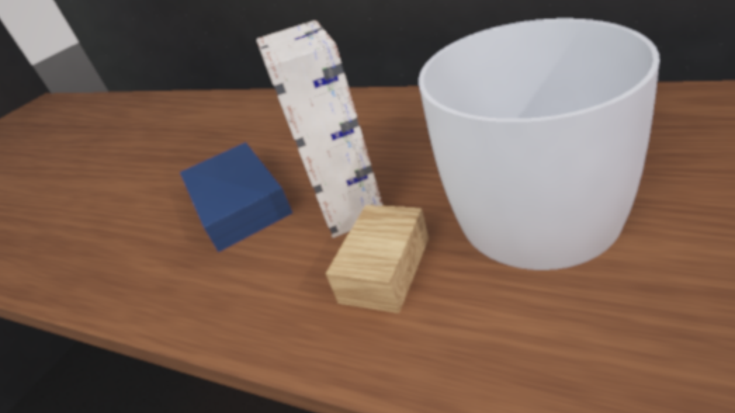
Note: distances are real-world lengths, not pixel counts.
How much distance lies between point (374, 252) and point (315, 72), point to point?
roughly 19.1 cm
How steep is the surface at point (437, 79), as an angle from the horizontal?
roughly 90 deg
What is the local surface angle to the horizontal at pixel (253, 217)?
roughly 90 deg
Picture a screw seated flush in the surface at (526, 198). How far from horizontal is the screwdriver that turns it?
roughly 3 deg
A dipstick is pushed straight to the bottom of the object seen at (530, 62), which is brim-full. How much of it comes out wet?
roughly 18.1 cm
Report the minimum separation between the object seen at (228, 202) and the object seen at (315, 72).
roughly 3.8 cm
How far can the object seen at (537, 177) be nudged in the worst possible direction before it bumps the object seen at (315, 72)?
roughly 7.8 cm
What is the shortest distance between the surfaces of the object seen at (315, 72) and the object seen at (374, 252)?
roughly 2.2 cm
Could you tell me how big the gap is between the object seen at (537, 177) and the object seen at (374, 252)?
roughly 3.2 cm
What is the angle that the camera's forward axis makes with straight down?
roughly 52 deg
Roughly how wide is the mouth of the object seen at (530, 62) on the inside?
roughly 20.5 cm
